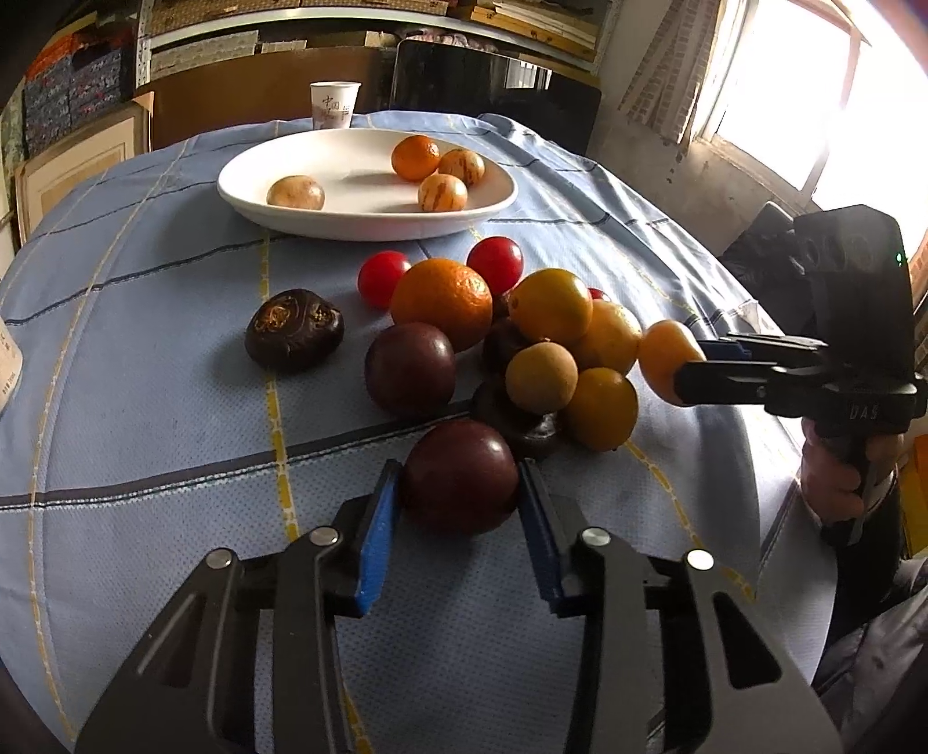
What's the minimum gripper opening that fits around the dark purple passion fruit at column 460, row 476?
37 mm
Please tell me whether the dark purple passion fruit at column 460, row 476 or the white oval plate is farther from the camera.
the white oval plate
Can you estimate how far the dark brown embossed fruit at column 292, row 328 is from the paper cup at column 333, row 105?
424 mm
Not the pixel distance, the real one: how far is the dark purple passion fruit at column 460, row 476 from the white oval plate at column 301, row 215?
168 mm
